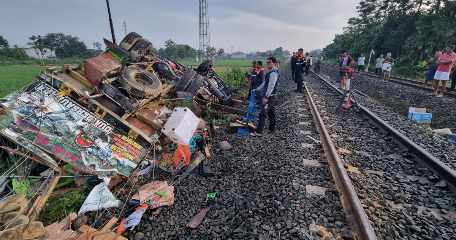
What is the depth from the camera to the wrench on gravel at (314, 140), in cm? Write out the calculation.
Edge pixels: (306, 135), (321, 143)
Actual size across the line of sight ≈ 32.6 cm
Size in pixels = √((321 - 306)² + (143 - 135)²) = 17 px
Focal length ≈ 200 px
Depth = focal length · actual size / size in pixels = 200 · 32.6 / 17 = 383.5 cm
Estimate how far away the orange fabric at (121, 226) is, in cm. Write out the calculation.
Edge pixels: (125, 218), (116, 233)
Actual size across the line of sight ≈ 20.9 cm
Size in pixels = √((125 - 116)² + (233 - 218)²) = 17 px
Depth = focal length · actual size / size in pixels = 200 · 20.9 / 17 = 245.9 cm
